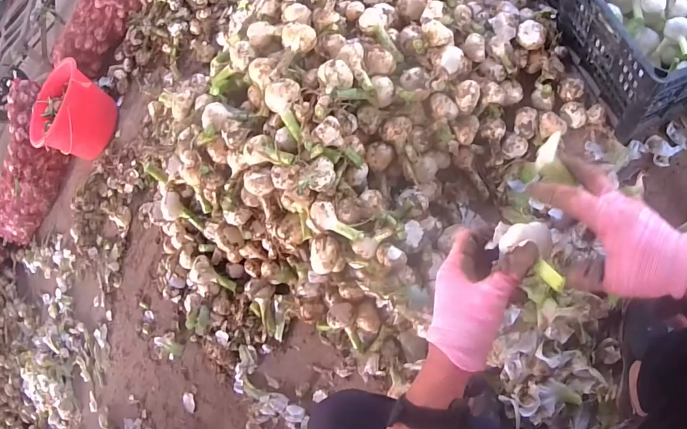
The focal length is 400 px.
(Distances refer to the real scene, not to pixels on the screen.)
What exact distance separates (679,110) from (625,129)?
0.500 ft

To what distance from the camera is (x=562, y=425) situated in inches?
22.33

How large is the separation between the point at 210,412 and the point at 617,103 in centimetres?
109.8

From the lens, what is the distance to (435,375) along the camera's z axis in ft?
0.970

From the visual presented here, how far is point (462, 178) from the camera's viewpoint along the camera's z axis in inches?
28.72

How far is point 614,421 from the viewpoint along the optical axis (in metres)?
0.533

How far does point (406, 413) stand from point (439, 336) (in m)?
0.071

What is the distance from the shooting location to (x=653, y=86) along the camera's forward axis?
1.430 ft

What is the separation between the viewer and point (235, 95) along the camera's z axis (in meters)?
0.752

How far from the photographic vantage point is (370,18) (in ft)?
2.137

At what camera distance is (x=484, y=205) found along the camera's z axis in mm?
713

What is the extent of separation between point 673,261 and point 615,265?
0.050 meters

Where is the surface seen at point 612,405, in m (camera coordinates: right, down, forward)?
(0.454, 0.375, 0.548)

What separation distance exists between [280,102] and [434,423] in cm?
52.5

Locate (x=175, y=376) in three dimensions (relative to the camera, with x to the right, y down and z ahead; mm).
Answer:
(-437, 409, 887)

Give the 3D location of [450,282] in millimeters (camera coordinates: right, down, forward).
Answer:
(88, 59, 325)

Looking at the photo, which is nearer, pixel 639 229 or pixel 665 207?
pixel 639 229

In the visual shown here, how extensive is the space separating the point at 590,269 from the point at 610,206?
0.185 feet

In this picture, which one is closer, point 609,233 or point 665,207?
point 609,233

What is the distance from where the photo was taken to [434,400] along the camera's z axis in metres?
0.292
